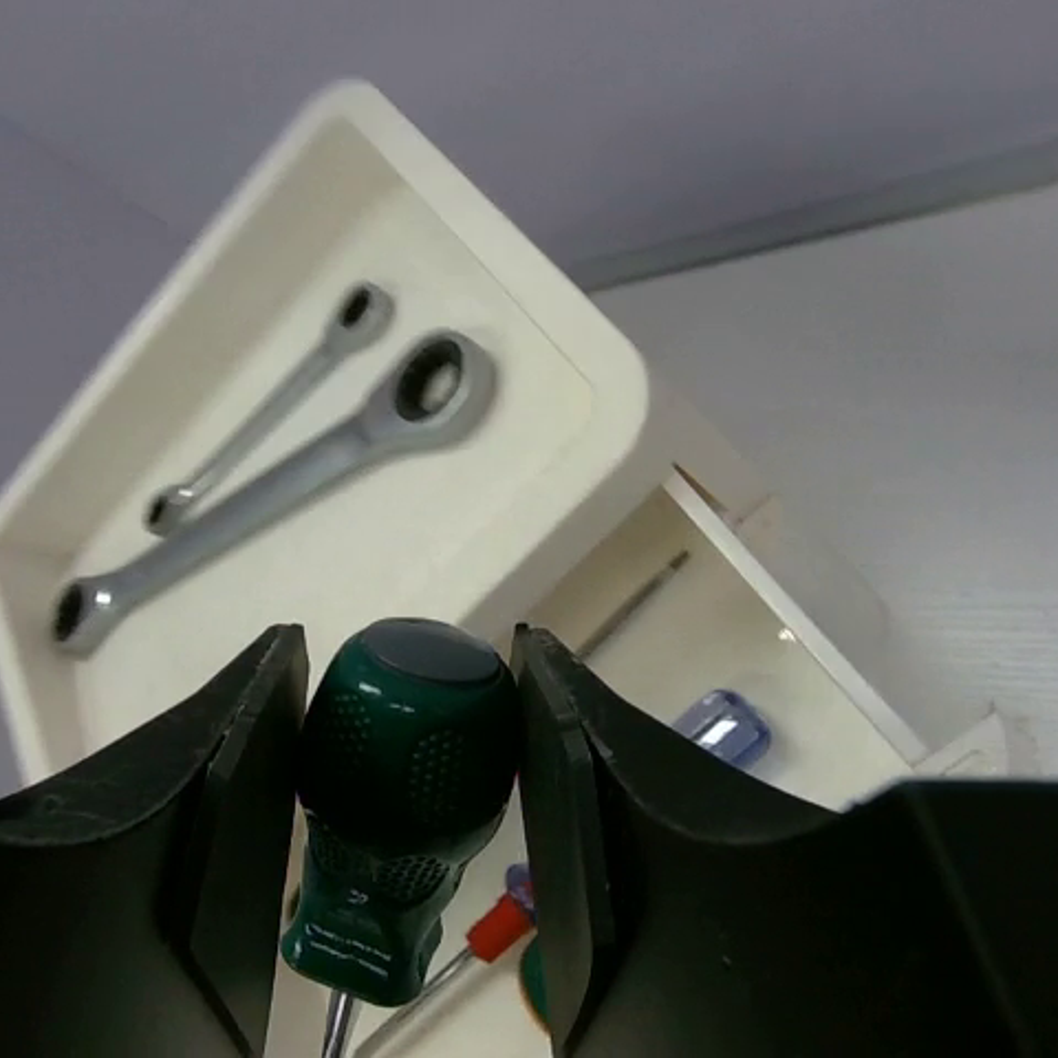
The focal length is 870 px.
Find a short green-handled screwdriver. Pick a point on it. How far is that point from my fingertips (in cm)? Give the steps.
Where the fingertips would meet: at (406, 647), depth ≈ 14.9 cm
Short green-handled screwdriver: at (397, 805), depth ≈ 12.3 cm
Ahead = object depth - fingertip depth = 12.3 - 14.9 = -2.6 cm
Right of the fingertips ≈ -0.1 cm
Down from the fingertips ≈ 1.9 cm
Straight-line distance = √(ahead² + right² + down²) = √((-2.6)² + (-0.1)² + 1.9²) = 3.2 cm
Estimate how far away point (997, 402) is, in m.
0.387
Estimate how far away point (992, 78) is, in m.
0.387
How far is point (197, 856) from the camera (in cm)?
7.4
